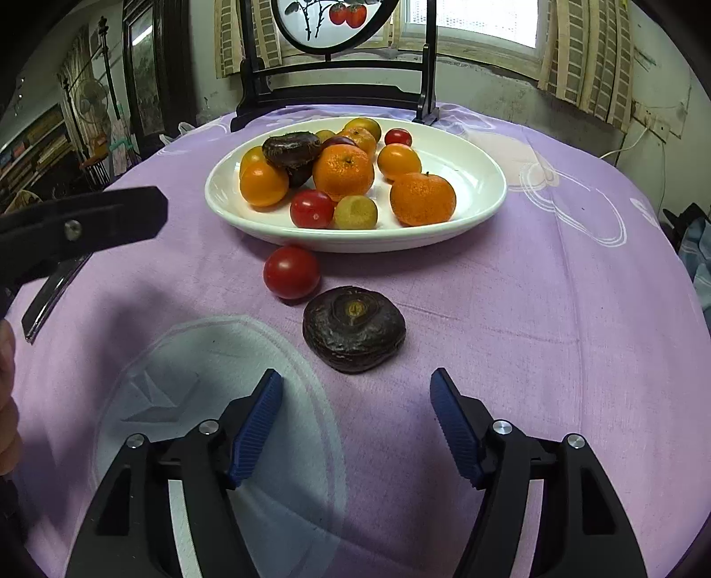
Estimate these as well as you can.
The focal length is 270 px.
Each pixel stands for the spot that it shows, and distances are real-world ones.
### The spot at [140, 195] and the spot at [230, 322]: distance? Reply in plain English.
The vector from the spot at [140, 195] to the spot at [230, 322] has a length of 9.3 cm.

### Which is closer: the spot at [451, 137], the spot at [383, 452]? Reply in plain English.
For the spot at [451, 137] versus the spot at [383, 452], closer to the camera is the spot at [383, 452].

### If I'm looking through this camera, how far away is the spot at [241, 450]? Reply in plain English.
The spot at [241, 450] is at a depth of 6.8 cm.

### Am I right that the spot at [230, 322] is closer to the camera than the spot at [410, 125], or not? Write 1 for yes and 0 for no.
1

